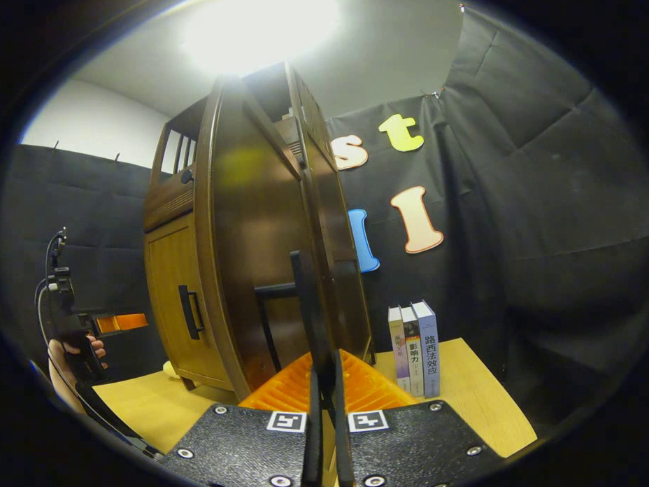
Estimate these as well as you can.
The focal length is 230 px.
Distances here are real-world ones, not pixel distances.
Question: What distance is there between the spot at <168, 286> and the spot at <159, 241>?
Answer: about 14.6 cm

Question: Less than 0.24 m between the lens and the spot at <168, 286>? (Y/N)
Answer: N

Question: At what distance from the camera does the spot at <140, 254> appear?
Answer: about 101.2 cm

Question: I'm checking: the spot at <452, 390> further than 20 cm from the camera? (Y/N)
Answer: Y

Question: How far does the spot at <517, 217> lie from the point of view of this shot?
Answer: about 50.1 cm

